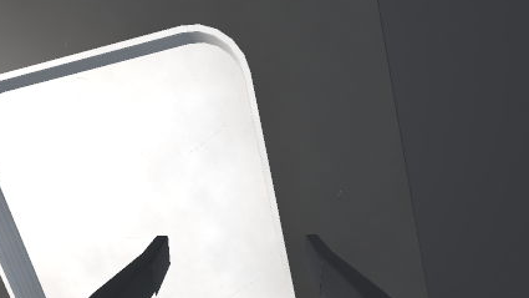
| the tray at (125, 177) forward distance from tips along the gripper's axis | 3.1 cm |
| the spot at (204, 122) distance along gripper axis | 3.0 cm |
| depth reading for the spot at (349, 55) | 17.8 cm |
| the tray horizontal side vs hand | Left |
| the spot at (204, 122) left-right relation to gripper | Left |
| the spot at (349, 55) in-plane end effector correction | 7.9 cm to the right, then 13.4 cm up |
